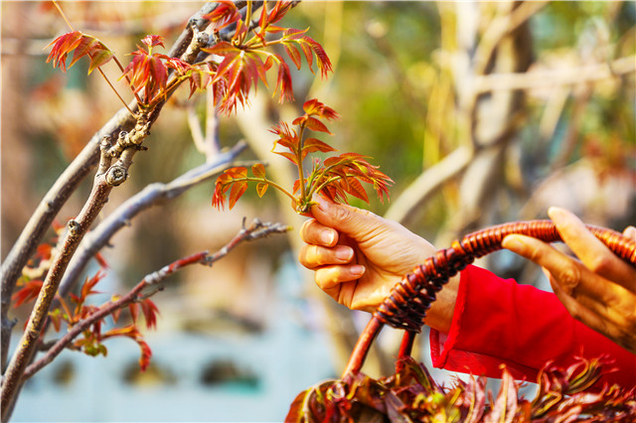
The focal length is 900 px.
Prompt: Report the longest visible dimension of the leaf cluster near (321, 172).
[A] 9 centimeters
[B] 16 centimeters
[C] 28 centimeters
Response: [B]

